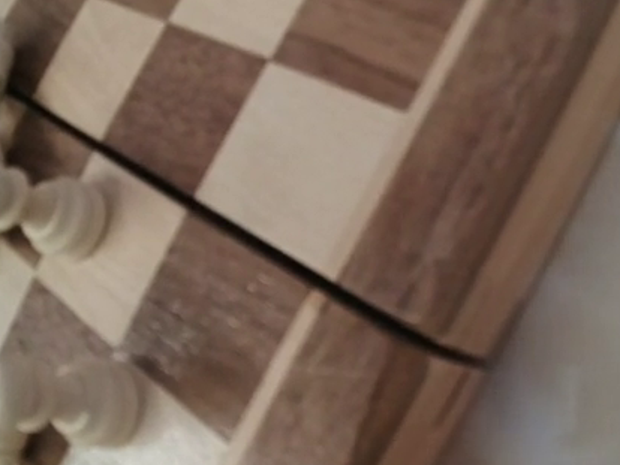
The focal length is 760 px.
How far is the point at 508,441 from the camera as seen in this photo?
0.119 m

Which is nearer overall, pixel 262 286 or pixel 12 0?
pixel 262 286

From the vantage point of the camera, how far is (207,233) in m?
0.129

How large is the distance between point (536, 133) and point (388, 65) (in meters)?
0.027

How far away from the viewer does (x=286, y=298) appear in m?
0.117

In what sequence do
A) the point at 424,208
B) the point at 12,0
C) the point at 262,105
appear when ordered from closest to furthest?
the point at 424,208, the point at 262,105, the point at 12,0

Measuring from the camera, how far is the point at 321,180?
11.9 centimetres

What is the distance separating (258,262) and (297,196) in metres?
0.012

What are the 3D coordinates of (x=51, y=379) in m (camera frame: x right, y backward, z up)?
(-0.041, -0.117, -0.023)

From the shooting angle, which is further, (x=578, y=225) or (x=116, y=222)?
(x=116, y=222)

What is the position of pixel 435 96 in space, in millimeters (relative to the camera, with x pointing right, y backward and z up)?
(19, -113, 20)

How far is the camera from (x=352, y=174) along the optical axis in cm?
11.6

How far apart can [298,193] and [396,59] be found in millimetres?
26

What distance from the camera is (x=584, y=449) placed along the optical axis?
0.367 feet

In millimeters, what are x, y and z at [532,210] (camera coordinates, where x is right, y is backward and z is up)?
(32, -107, 3)

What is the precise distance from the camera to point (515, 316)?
12.1 centimetres

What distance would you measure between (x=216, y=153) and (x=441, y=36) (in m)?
0.044

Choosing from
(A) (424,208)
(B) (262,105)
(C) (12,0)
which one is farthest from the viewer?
(C) (12,0)

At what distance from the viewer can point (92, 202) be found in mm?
141

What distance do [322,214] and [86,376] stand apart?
47mm

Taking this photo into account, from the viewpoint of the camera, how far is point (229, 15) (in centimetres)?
14.1

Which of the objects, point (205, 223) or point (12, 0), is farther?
point (12, 0)

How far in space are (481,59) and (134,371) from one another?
3.06 inches
